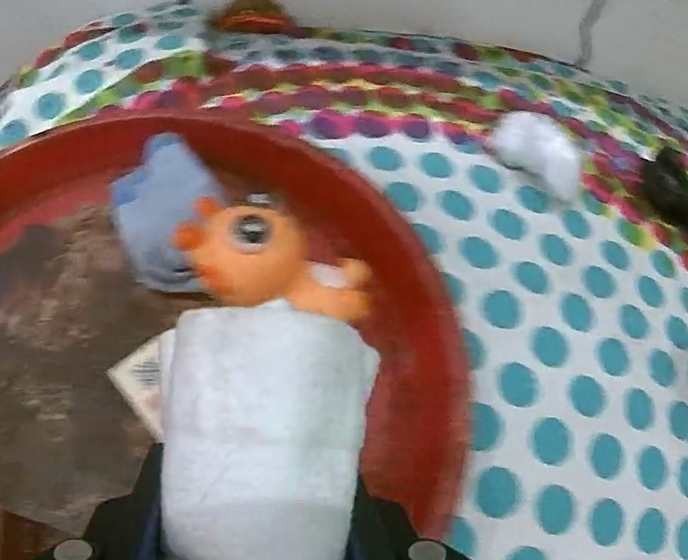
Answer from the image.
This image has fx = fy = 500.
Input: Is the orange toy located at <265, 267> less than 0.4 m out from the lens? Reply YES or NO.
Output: YES.
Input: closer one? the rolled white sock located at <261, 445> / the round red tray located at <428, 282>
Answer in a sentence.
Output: In this photo, of the rolled white sock located at <261, 445> and the round red tray located at <428, 282>, the one closer to the camera is the rolled white sock.
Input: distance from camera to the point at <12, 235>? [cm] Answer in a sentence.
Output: From the viewpoint of this photo, the point at <12, 235> is 25.7 cm away.
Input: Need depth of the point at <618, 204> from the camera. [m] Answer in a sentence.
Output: From the lens, the point at <618, 204> is about 0.331 m away.
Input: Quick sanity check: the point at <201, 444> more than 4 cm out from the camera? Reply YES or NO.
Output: YES.
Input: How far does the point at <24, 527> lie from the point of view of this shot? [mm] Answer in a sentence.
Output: The estimated depth of the point at <24, 527> from the camera is 155 mm.
